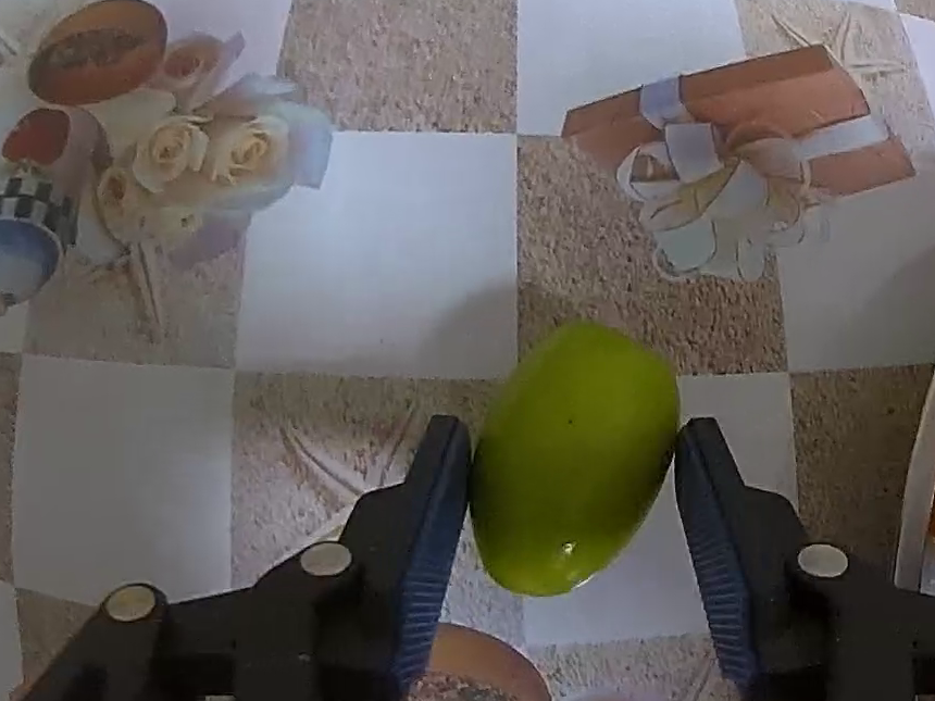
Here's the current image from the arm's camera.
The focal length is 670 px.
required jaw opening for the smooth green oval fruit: 35 millimetres
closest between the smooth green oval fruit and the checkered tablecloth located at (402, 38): the smooth green oval fruit
